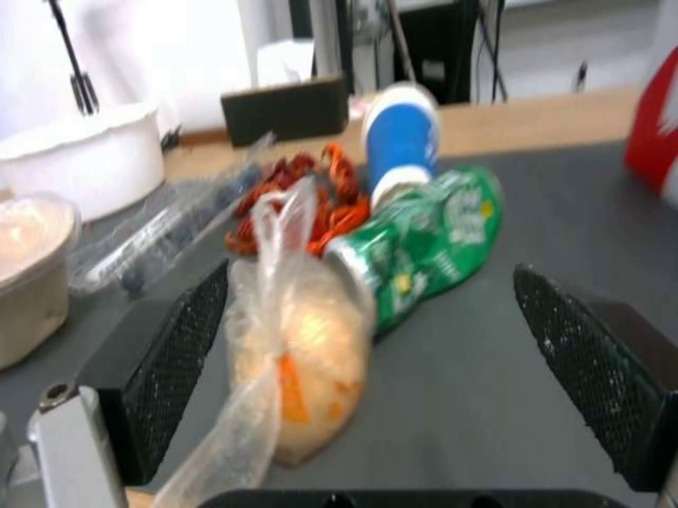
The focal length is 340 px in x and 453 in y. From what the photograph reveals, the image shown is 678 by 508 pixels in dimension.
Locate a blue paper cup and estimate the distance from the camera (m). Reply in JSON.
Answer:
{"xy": [399, 137], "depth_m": 0.349}

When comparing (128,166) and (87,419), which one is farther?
(128,166)

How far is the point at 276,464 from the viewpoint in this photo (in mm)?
184

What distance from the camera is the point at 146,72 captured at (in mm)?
784

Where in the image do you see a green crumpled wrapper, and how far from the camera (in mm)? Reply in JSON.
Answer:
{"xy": [424, 240], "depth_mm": 246}

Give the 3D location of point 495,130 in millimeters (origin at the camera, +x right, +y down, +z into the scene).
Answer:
(243, -149, 534)

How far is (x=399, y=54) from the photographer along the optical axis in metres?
2.416

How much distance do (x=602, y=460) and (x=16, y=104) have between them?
4.202 feet

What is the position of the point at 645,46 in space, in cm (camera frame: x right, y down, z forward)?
(186.7, -96.8, 207.5)

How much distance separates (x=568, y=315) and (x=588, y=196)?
30.9 cm

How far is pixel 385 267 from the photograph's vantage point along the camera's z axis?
226mm

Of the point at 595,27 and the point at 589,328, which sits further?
the point at 595,27

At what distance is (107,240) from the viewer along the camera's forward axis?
0.431 meters

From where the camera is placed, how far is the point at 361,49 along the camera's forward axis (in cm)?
164.1

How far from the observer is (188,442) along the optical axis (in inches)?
8.04

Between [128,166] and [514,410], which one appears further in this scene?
[128,166]

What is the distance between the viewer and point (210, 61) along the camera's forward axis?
0.707 meters

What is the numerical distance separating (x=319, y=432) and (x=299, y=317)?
49 millimetres

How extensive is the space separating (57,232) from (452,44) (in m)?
2.277
